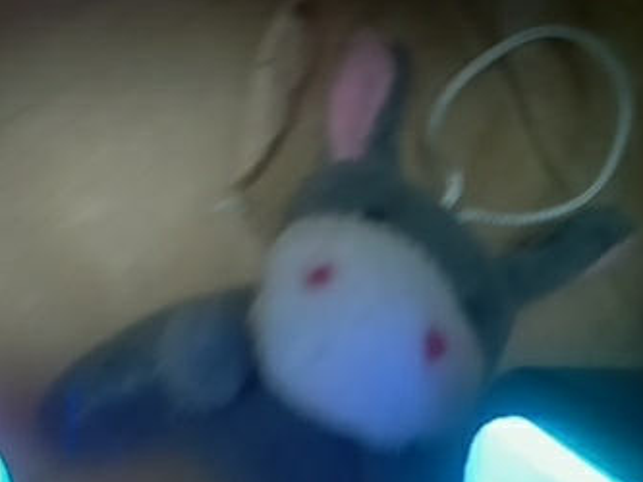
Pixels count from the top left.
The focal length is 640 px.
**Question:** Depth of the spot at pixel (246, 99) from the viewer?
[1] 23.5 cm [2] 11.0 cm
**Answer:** [2]

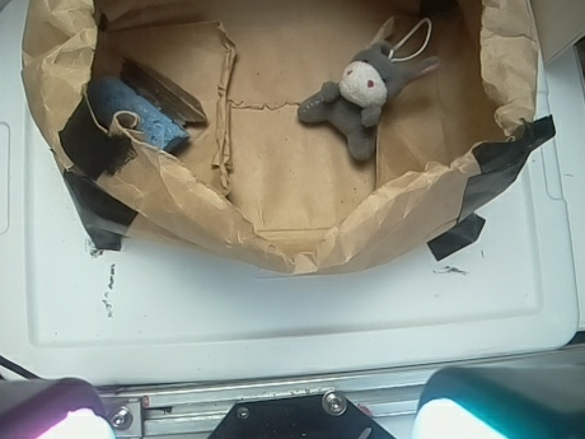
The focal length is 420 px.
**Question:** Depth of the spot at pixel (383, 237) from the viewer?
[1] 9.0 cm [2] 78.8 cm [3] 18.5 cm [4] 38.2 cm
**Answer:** [3]

